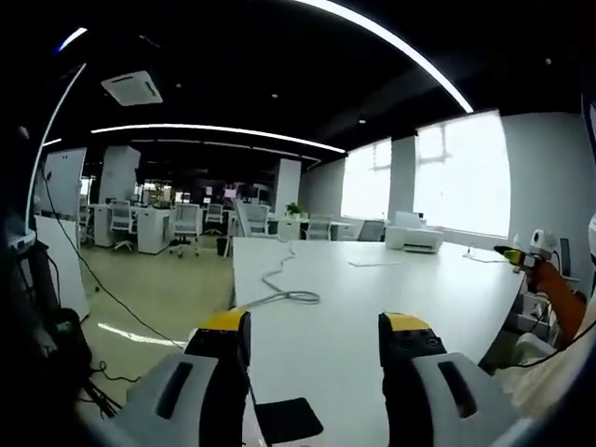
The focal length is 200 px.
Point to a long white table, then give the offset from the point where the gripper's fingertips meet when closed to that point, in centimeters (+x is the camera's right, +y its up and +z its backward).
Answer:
[353, 307], offset (9.2, -12.9, -25.7)

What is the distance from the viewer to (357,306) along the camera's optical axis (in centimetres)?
38.7

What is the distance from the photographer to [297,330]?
28.5 centimetres

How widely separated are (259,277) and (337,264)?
338mm

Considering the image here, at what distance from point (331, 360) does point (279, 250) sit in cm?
72.4

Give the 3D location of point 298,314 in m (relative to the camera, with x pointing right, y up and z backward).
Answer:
(-0.024, -0.171, -0.339)

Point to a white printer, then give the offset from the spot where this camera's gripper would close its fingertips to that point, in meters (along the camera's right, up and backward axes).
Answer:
(414, 237), offset (0.728, -0.052, -1.106)

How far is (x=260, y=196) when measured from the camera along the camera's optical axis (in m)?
5.597

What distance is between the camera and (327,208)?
556.2 centimetres

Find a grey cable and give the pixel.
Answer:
(281,295)

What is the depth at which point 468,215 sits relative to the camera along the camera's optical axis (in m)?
2.092

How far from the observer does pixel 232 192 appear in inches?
202.42

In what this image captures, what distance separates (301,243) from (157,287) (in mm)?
1769

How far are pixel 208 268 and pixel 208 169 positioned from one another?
3.488 metres

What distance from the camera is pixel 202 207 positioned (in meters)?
4.872

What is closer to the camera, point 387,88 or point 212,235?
point 387,88

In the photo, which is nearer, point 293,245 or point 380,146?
point 293,245

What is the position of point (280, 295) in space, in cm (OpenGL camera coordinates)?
(-6.8, -16.1, -41.0)

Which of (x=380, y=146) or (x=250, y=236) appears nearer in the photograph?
(x=250, y=236)

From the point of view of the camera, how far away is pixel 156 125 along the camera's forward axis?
2.826 metres
